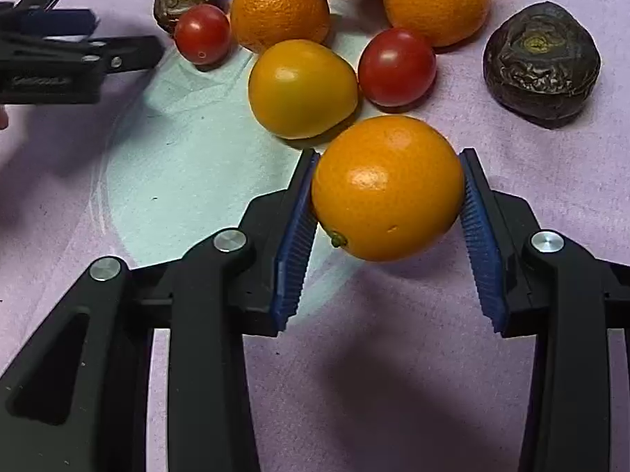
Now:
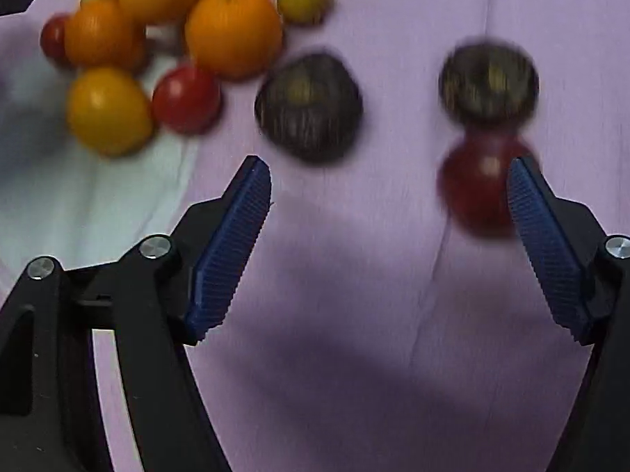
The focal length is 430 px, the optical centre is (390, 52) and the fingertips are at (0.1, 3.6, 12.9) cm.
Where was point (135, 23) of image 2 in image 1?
out of view
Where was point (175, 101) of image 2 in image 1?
[388, 68]
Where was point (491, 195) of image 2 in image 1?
out of view
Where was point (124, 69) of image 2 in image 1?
[315, 42]
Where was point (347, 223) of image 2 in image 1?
[599, 179]
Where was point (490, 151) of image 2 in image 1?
out of view
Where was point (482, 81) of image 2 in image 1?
out of view
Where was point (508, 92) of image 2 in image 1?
out of view
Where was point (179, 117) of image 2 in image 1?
[395, 86]
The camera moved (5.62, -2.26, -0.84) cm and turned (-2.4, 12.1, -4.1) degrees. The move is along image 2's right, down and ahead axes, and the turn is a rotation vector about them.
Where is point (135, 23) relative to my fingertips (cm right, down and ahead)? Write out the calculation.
Match in image 1: out of view, so can't triangulate
Estimated depth: about 17.9 cm
Right of the camera: about -12.2 cm
Down from the camera: about -1.4 cm
Offset = (right, down, depth) - fingertips = (-12.2, -1.4, 17.9) - (0.1, 3.6, 12.9) = (-12.3, -5.0, 5.0) cm
Would the fingertips close on that exact spot? no
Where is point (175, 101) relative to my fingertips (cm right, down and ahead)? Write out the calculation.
Match in image 1: (388, 68)
Lens distortion: too large to triangulate
Estimated depth: about 16.0 cm
Right of the camera: about -8.8 cm
Down from the camera: about 2.0 cm
Offset = (right, down, depth) - fingertips = (-8.8, 2.0, 16.0) - (0.1, 3.6, 12.9) = (-8.9, -1.6, 3.1) cm
Would the fingertips close on that exact spot? no
